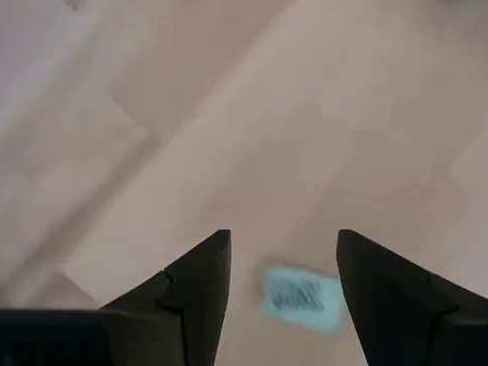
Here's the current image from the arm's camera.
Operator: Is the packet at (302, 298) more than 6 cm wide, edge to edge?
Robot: no
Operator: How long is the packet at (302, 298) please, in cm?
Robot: about 5.3 cm
